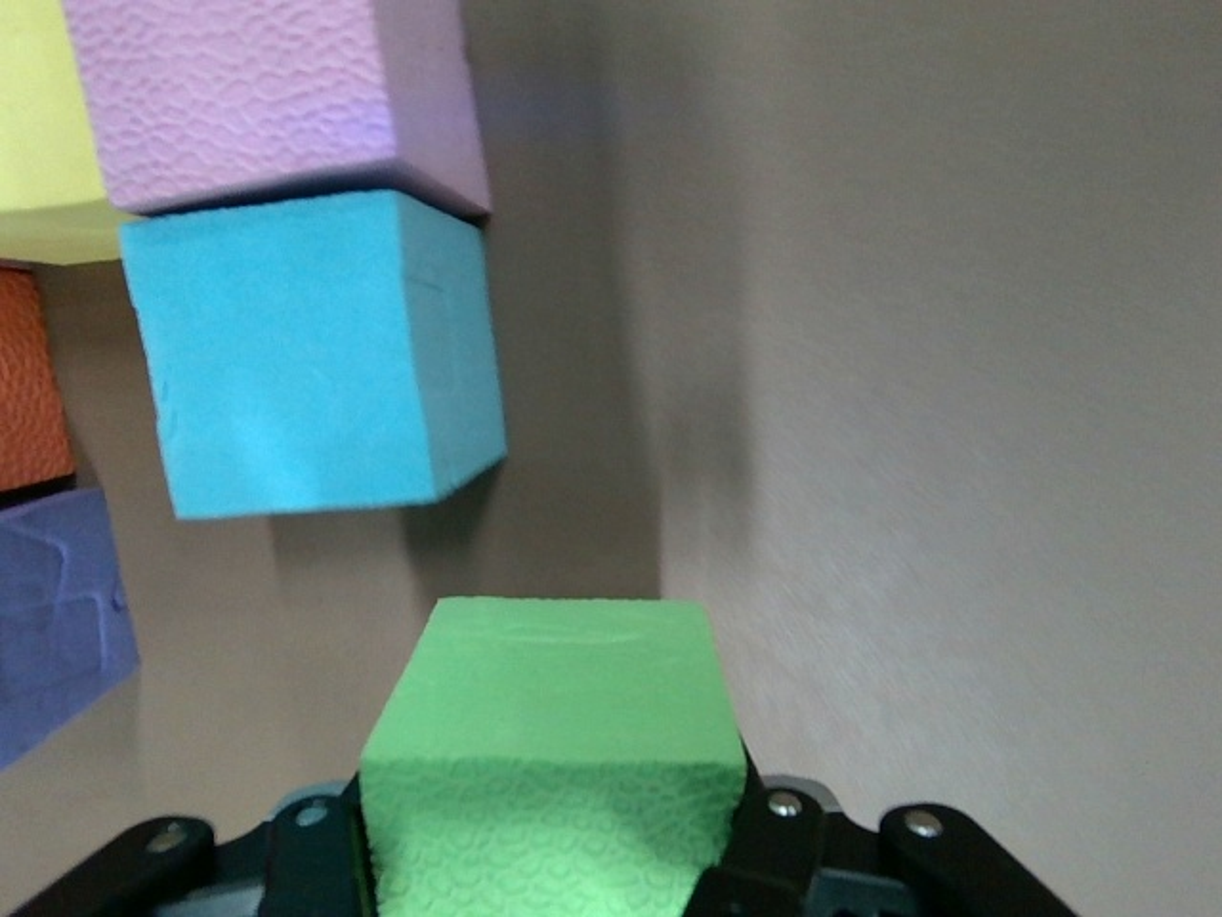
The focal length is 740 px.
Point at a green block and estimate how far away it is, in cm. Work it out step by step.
Pixel: (554, 768)
Edges: (361, 757), (743, 757)
Size in the image = 743 - 361 = 382 px
Actual size ≈ 5.9 cm
Distance from the camera = focal length × actual size / size in the image = 740 × 5.9 / 382 = 11.4 cm
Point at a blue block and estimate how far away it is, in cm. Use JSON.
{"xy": [316, 329], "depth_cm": 14.4}
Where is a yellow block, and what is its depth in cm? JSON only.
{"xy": [58, 218], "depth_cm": 15.4}
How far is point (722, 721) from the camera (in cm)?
12.4
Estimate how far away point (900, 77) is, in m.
0.182
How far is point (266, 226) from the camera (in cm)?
14.2
